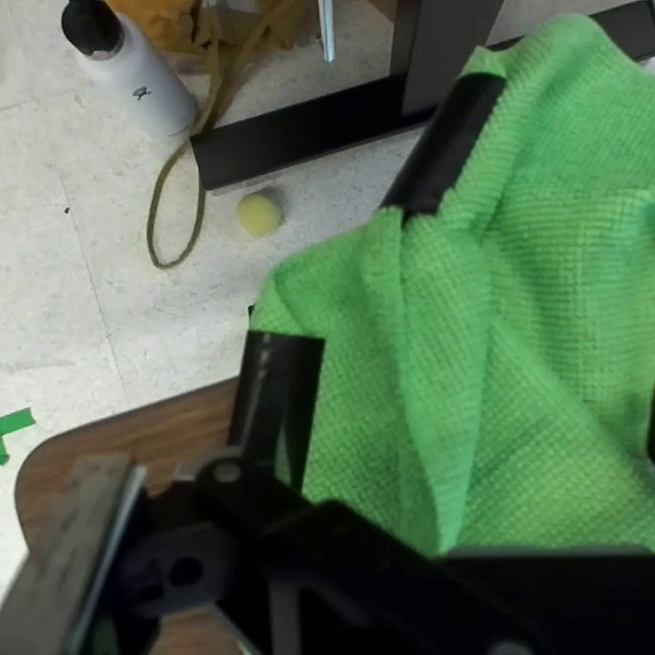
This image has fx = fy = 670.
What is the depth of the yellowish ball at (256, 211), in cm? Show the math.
Physical size ≈ 5.7 cm
Endpoints: (243, 197), (274, 231)
Size in the image = sqrt((274 - 243)^2 + (231 - 197)^2) = 46 px
Depth = focal length * physical size / size in the image = 670 * 5.7 / 46 = 83.0 cm
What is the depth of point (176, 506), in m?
0.112
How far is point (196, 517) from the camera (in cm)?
11.1
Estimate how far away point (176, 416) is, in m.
0.179
